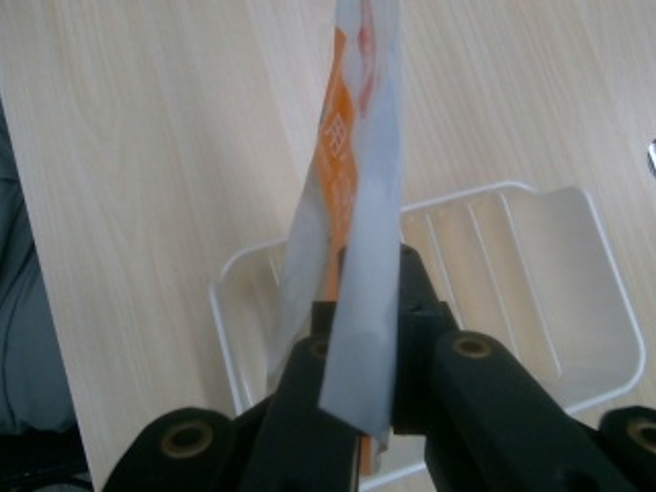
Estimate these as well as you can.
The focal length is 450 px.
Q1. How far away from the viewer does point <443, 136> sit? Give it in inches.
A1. 14.3 inches

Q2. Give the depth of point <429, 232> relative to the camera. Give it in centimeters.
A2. 29.5 centimeters

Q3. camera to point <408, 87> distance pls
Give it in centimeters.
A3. 36.5 centimeters

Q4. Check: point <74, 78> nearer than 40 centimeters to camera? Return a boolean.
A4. true

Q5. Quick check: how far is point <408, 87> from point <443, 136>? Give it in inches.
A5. 2.0 inches

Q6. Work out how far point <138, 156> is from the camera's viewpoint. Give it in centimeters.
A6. 32.8 centimeters

